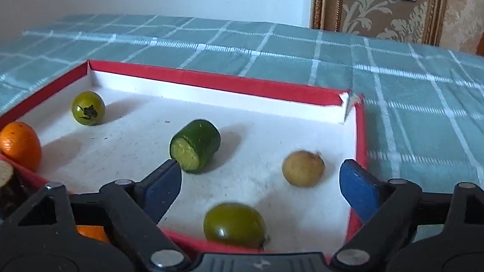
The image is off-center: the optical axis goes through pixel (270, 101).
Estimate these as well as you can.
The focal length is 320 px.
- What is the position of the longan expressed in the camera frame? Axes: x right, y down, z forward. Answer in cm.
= (2.9, 5.5, 21.5)
